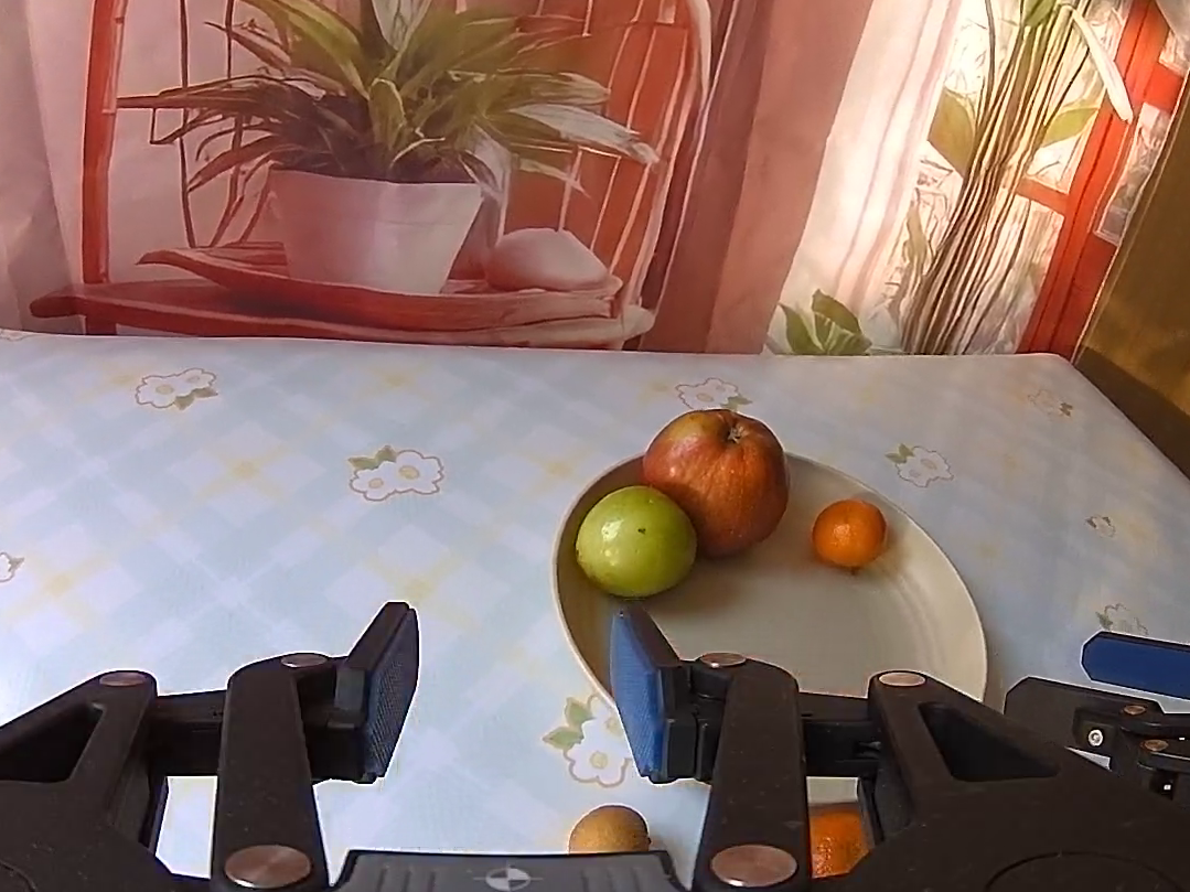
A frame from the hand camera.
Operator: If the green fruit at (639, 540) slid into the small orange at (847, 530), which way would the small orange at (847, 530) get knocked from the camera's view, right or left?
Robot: Right
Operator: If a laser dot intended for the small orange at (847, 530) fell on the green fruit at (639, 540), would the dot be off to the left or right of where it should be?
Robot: Left
